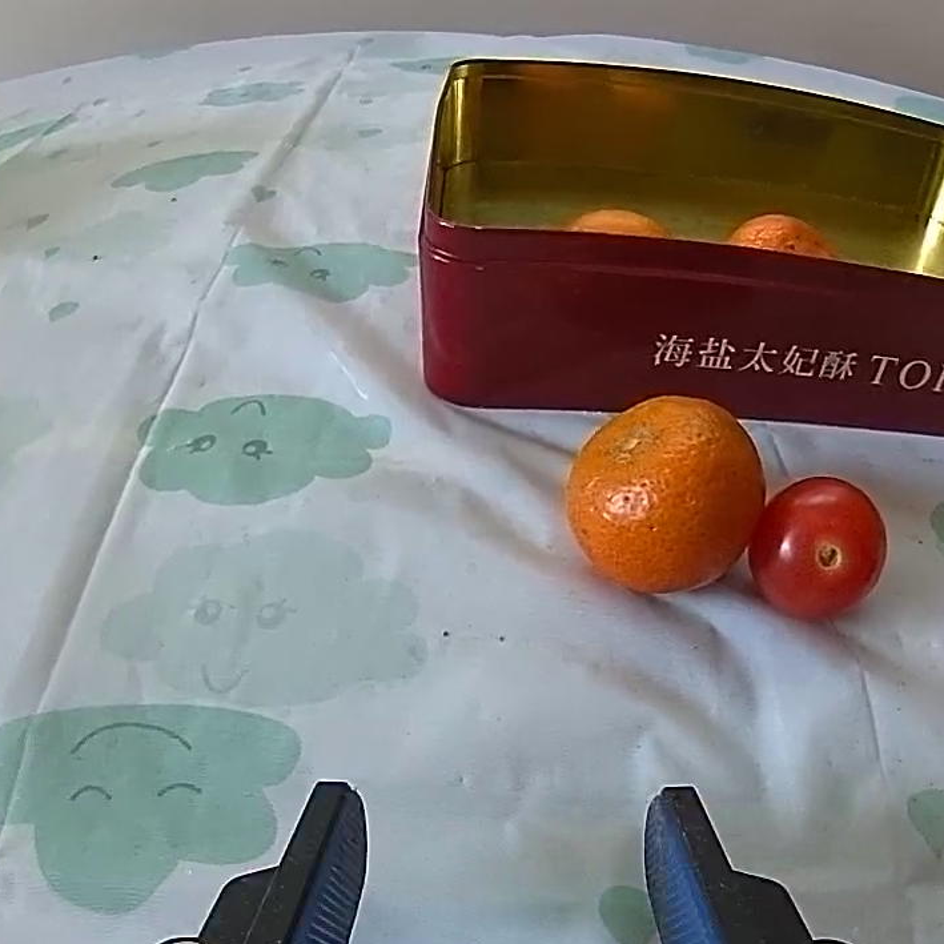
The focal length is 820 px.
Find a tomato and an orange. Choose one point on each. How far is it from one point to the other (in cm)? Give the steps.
Tomato: at (818, 547), depth ≈ 15.5 cm
Orange: at (665, 494), depth ≈ 15.3 cm
Difference across the image ≈ 3.4 cm
Depth difference = 15.5 − 15.3 = 0.2 cm
Straight-line distance = √(difference across the image² + depth difference²) = √(3.4² + 0.2²) = 3.4 cm
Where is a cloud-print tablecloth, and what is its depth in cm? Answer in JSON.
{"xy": [99, 625], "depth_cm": 16.4}
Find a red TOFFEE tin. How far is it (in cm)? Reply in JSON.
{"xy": [778, 358], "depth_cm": 20.2}
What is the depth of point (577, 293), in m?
0.189
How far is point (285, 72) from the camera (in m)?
0.431
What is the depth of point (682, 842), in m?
0.105
